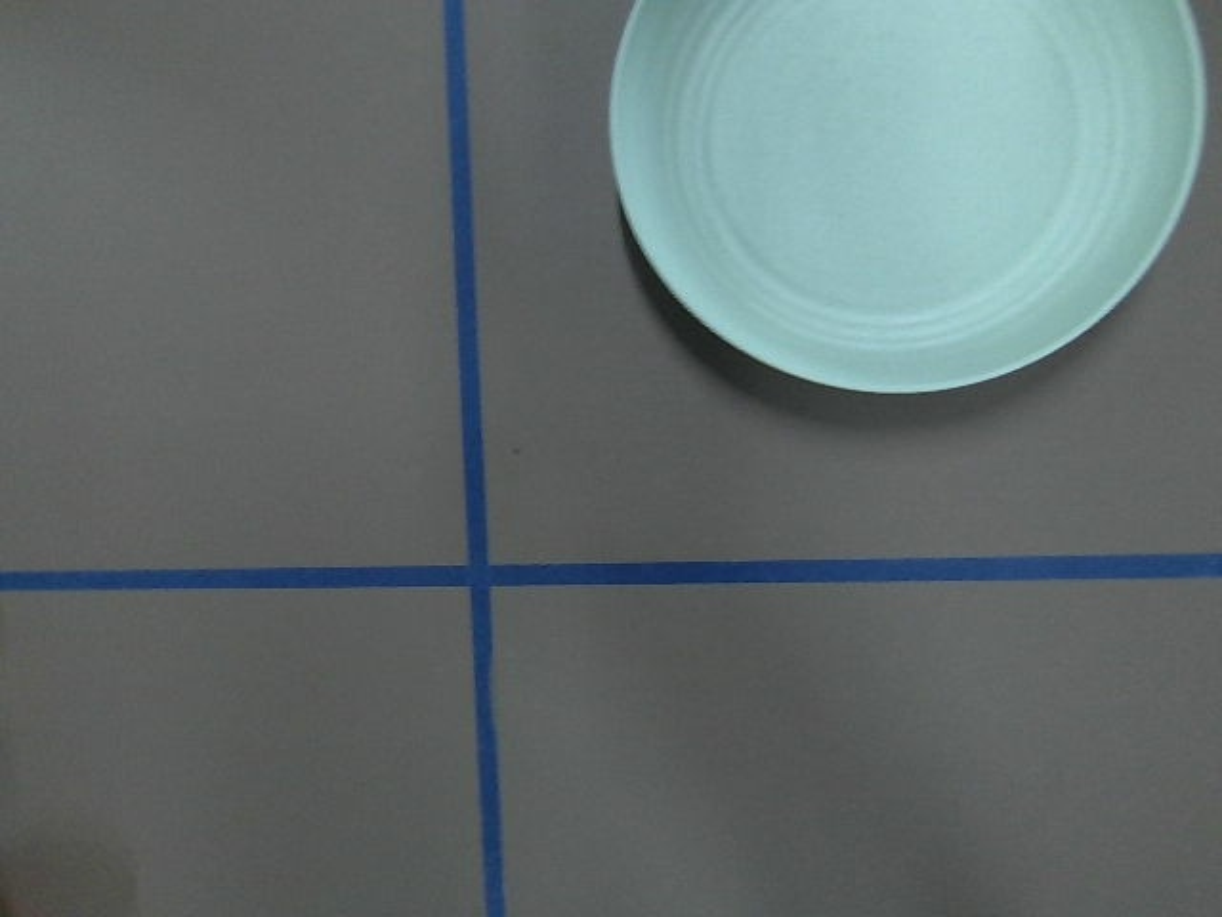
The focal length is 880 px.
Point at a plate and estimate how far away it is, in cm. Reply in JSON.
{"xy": [892, 195], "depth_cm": 37.7}
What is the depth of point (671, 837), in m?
0.400
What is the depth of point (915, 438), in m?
0.380
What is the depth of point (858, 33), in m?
0.379
